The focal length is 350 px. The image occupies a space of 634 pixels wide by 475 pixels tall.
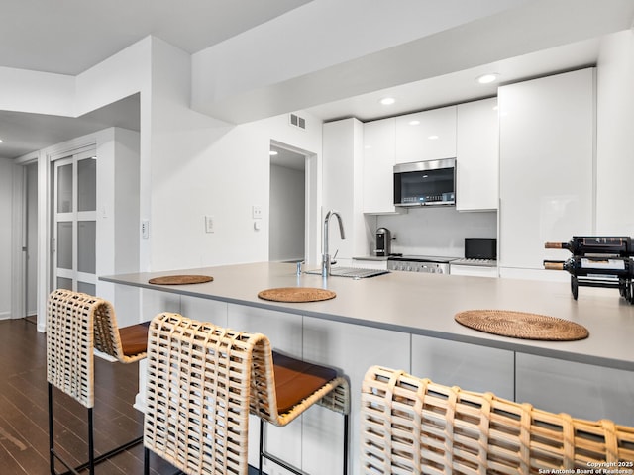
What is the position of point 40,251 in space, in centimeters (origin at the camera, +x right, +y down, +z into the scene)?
(-325, 17, 412)

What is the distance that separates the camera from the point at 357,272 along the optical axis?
2.09m

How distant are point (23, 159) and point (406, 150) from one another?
468 centimetres

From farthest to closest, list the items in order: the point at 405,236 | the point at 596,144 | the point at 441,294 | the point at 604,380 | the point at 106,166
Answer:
1. the point at 405,236
2. the point at 106,166
3. the point at 596,144
4. the point at 441,294
5. the point at 604,380

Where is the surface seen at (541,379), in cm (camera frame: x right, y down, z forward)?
(64, 41, 101)

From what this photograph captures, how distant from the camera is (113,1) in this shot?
190 cm

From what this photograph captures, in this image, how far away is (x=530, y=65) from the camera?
8.89 ft

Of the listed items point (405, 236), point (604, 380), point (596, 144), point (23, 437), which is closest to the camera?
point (604, 380)

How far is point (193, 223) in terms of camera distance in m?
2.52

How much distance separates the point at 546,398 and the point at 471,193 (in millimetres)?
2711

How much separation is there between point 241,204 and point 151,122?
3.03 feet

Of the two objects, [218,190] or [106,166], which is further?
[106,166]

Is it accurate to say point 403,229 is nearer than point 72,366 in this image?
No

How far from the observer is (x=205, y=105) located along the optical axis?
2.45 m

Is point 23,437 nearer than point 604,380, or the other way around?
point 604,380

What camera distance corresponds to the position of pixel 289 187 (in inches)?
237

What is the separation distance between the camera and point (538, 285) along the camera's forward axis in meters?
1.62

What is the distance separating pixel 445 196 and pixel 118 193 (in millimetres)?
3116

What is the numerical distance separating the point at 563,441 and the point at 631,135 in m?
1.79

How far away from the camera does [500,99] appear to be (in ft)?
9.88

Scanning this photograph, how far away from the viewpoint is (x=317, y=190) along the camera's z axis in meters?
4.03

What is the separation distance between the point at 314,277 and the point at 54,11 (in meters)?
2.09

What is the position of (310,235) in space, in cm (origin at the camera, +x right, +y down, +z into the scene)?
(-7, -3, 402)
